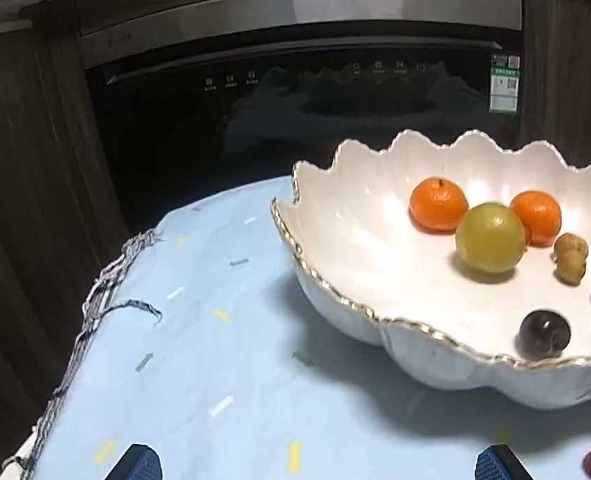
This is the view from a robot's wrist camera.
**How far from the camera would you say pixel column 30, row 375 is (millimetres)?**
Somewhere near 395 millimetres.

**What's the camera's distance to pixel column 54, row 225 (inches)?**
Looks like 19.4 inches.

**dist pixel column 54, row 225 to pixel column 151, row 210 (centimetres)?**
Roughly 15.9 centimetres.

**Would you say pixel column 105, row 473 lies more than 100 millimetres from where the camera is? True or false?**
true

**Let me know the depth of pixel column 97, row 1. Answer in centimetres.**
Close to 45.8 centimetres.

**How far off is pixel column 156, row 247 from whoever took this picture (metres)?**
Close to 0.348 metres.

